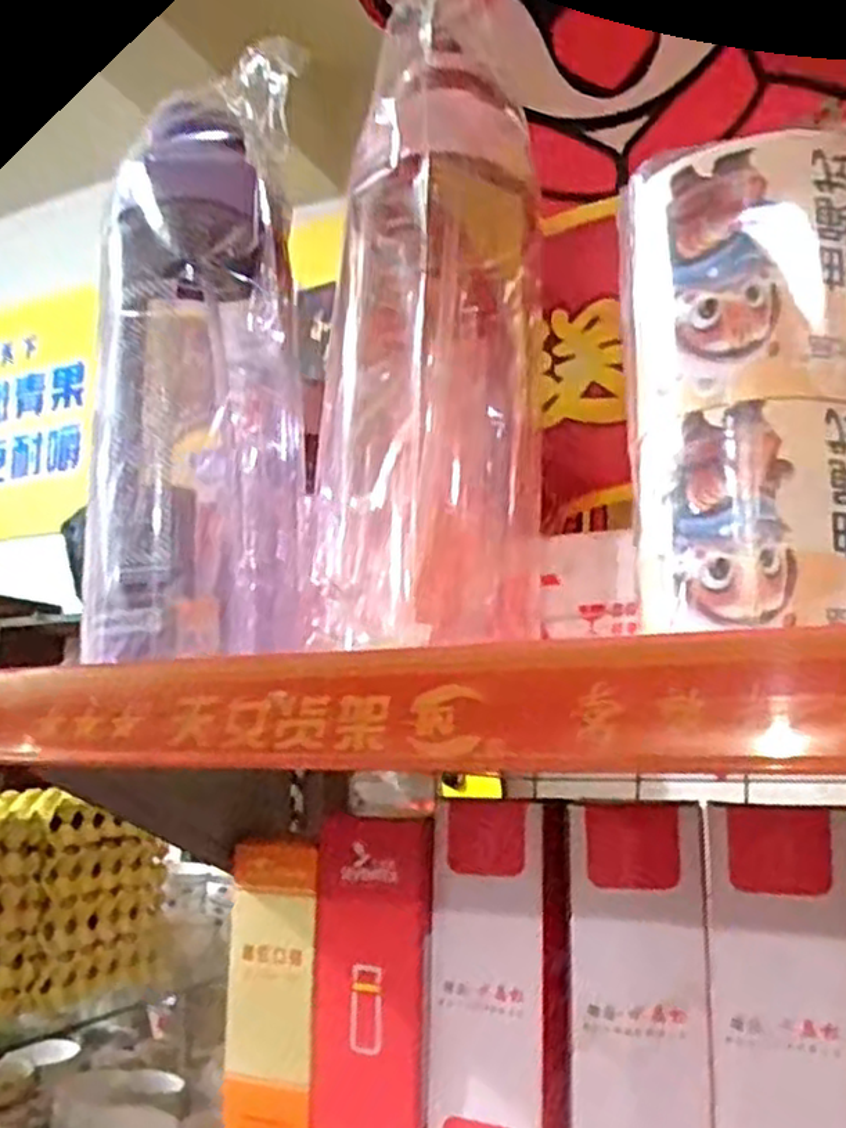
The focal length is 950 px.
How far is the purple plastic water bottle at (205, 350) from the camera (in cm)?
46.2
